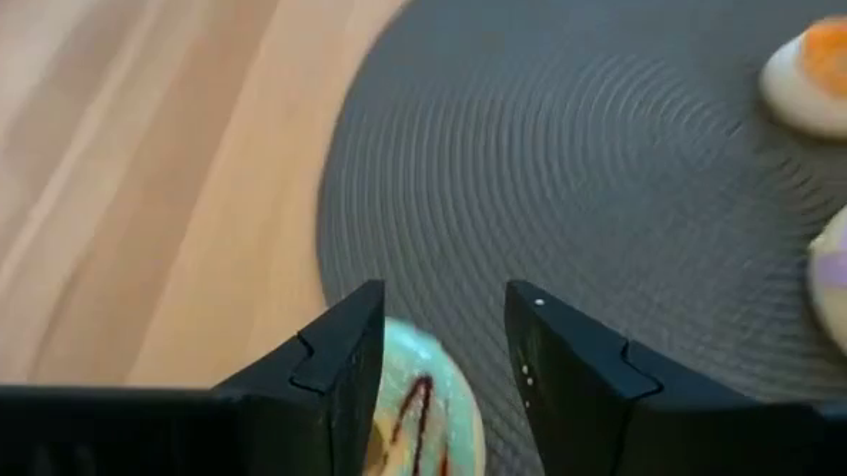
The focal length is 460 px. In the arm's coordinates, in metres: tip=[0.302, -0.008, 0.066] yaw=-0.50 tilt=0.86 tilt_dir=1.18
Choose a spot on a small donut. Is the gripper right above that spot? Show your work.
Small donut: pixel (804, 74)
Where the gripper would land: (447, 369)
Error right in the picture ≈ 0.148 m
Error up in the picture ≈ 0.104 m
Picture right, in the arm's axes = (cos(yaw), sin(yaw)) = (cos(-0.50), sin(-0.50)) = (0.878, -0.479)
Picture up, in the arm's axes = (-sin(yaw), cos(yaw)) = (0.479, 0.878)
Move = error right × picture right + error up × picture up = 0.148 × (0.878, -0.479) + 0.104 × (0.479, 0.878) = (0.180, 0.020) m
Goal = tip + move = (0.302, -0.008) + (0.180, 0.020) = (0.482, 0.012) m
Distance to move = √(0.180² + 0.020²) = 0.181 m
Lined up (within 0.02 m)? 0.181 ≥ 0.02, so no
